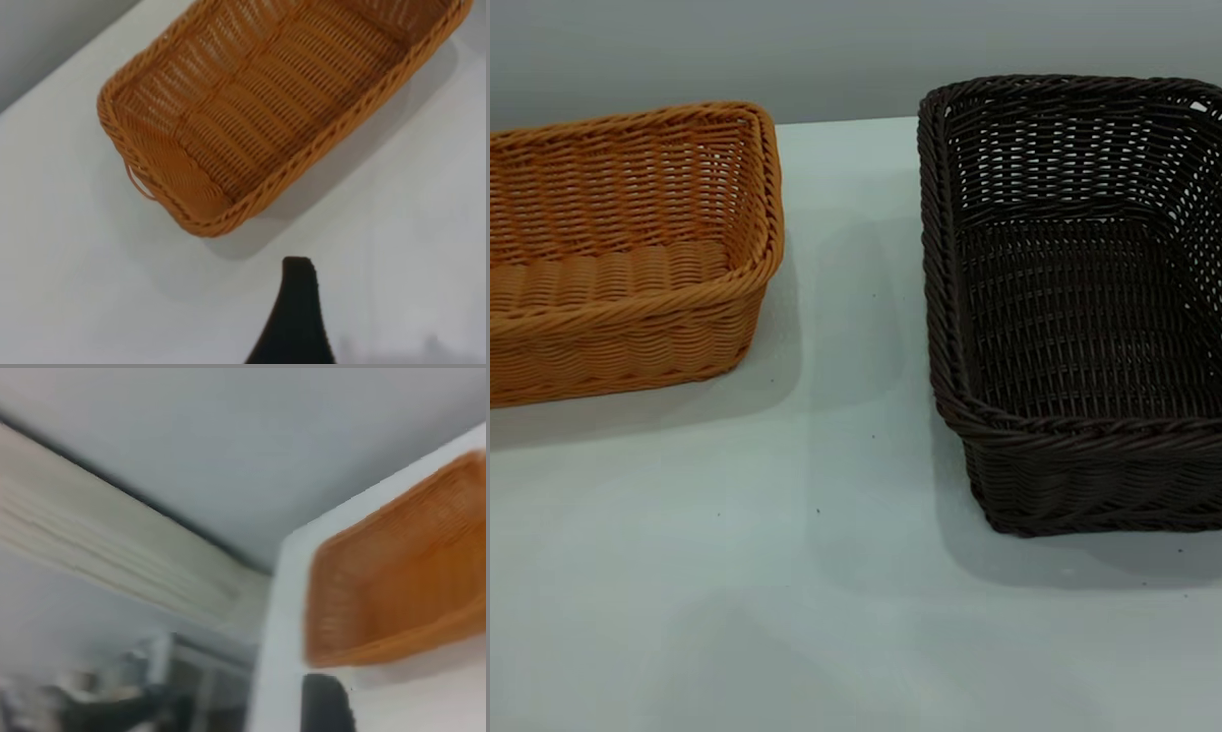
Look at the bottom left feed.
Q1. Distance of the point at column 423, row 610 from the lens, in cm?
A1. Around 63.2 centimetres.

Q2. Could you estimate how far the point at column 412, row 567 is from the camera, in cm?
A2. Around 67.3 centimetres.

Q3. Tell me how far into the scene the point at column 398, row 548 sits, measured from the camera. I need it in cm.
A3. 68.5 centimetres, roughly.

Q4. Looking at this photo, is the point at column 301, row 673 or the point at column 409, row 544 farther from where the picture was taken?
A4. It's the point at column 301, row 673.

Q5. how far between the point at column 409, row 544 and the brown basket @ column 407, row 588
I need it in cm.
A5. Approximately 5.3 centimetres.

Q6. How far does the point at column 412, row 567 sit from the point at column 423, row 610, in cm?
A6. ~6.3 centimetres

